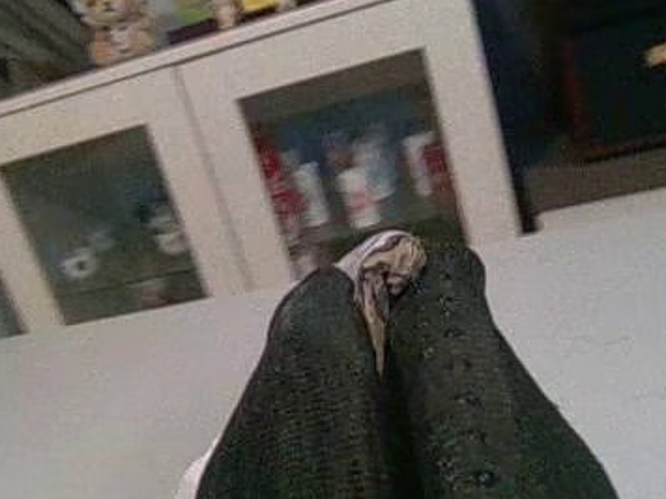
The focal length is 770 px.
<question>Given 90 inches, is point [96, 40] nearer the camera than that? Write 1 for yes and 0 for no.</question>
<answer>1</answer>
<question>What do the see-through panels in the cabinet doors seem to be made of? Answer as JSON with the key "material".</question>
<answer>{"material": "glass"}</answer>
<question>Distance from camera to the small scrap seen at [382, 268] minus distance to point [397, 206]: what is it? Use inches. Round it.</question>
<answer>Approx. -38 inches.</answer>
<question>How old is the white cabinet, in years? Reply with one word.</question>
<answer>Unknown</answer>
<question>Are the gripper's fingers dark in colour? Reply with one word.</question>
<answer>Yes</answer>
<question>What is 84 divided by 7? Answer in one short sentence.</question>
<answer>84 divided by 7 is 12.</answer>
